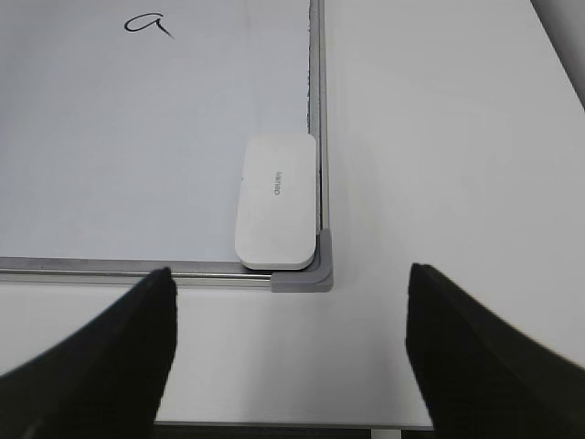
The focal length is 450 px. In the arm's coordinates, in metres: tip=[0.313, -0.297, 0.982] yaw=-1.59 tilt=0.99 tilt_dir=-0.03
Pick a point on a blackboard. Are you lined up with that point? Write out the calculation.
Blackboard: at (183, 137)
Going straight down, the gripper lands at: (281, 412)
Error right in the image: about -0.094 m
Error up in the image: about 0.247 m
Image right, in the arm's axes = (cos(yaw), sin(yaw)) = (cos(-1.59), sin(-1.59)) = (-0.019, -1.000)
Image up, in the arm's axes = (-sin(yaw), cos(yaw)) = (1.000, -0.019)
Move = error right * image right + error up * image up = -0.094 * (-0.019, -1.000) + 0.247 * (1.000, -0.019) = (0.249, 0.089) m
Target = tip + move = (0.313, -0.297) + (0.249, 0.089) = (0.562, -0.208) m
Length of the move = sqrt(0.249^2 + 0.089^2) = 0.264 m
Lined up (within 0.02 m)? 0.264 >= 0.02, so no
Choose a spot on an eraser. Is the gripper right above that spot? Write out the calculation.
Eraser: at (276, 202)
Going straight down, the gripper lands at: (281, 412)
Error right in the image: about -0.003 m
Error up in the image: about 0.159 m
Image right, in the arm's axes = (cos(yaw), sin(yaw)) = (cos(-1.59), sin(-1.59)) = (-0.019, -1.000)
Image up, in the arm's axes = (-sin(yaw), cos(yaw)) = (1.000, -0.019)
Move = error right * image right + error up * image up = -0.003 * (-0.019, -1.000) + 0.159 * (1.000, -0.019) = (0.159, 0.000) m
Target = tip + move = (0.313, -0.297) + (0.159, 0.000) = (0.472, -0.297) m
Length of the move = sqrt(0.159^2 + 0.000^2) = 0.159 m
Lined up (within 0.02 m)? 0.159 >= 0.02, so no
